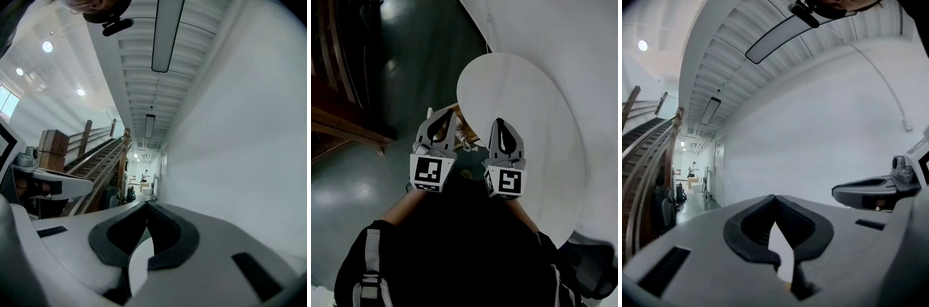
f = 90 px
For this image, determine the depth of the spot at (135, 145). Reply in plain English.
3.91 metres or so.
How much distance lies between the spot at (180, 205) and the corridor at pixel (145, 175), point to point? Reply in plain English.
roughly 2.73 metres
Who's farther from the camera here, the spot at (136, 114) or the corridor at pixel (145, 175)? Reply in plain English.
The corridor at pixel (145, 175) is more distant.
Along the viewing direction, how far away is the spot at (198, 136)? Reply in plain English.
About 1.16 metres.
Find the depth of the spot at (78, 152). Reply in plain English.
Its depth is about 2.36 metres.
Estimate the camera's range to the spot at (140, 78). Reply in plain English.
Approximately 1.32 metres.
